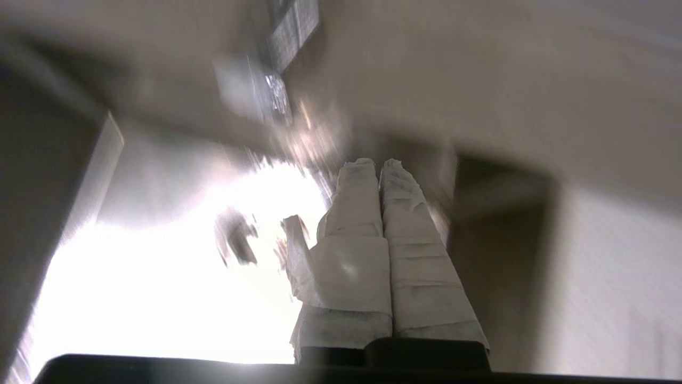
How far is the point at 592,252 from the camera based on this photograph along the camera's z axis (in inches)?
10.73

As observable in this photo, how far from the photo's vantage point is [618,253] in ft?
0.899

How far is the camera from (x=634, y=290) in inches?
10.62

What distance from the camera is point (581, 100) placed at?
29.5cm

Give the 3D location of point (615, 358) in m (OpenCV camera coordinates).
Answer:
(0.208, 0.126, 0.259)

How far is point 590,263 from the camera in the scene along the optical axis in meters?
0.271

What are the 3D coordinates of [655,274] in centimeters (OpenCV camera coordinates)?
(25.2, 6.6, 27.3)

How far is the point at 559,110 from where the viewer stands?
29.2cm

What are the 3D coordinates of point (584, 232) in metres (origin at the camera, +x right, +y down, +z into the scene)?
(0.196, 0.032, 0.275)

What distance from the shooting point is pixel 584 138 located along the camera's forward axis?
29.0 cm

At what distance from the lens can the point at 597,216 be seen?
279mm
